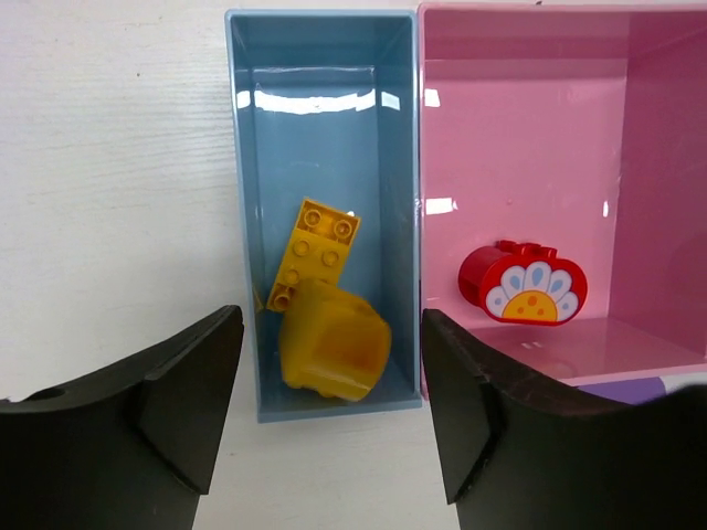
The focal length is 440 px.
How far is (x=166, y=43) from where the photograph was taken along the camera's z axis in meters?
0.226

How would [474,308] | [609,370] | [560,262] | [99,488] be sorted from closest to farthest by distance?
[99,488] → [609,370] → [560,262] → [474,308]

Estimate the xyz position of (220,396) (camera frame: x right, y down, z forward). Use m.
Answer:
(-0.037, 0.038, 0.128)

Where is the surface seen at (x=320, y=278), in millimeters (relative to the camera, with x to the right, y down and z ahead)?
(-13, 5, 226)

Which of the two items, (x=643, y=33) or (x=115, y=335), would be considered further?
(x=115, y=335)

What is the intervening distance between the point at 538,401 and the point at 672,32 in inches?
9.16

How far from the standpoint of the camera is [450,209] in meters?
0.255

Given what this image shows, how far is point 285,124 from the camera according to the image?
23.6 cm

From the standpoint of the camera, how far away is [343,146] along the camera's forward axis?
0.242 metres

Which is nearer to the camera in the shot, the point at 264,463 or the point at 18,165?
the point at 18,165

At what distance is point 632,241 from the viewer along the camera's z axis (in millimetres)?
256

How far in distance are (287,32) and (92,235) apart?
0.153 metres

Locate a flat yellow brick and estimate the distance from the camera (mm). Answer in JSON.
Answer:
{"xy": [315, 248], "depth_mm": 224}

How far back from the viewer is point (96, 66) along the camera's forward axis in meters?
0.224

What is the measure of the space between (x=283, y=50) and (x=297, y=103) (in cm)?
3.4

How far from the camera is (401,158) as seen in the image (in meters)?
0.196

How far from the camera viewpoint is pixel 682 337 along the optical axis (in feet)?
0.746

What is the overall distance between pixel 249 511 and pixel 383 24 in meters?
0.288
